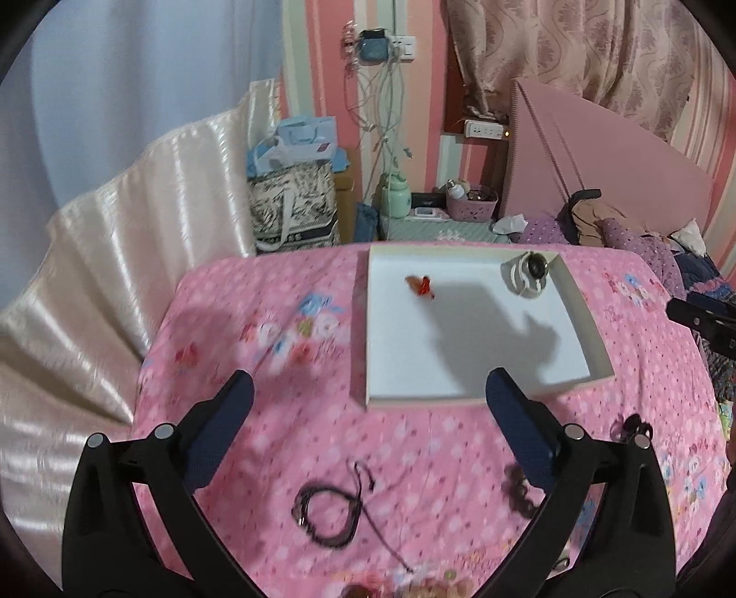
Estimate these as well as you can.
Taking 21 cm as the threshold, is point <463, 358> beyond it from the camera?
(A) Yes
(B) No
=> A
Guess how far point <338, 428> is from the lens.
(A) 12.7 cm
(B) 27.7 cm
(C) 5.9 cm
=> B
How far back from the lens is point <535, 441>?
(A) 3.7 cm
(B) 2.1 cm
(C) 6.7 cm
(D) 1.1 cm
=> C
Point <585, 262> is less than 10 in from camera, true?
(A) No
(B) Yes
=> A
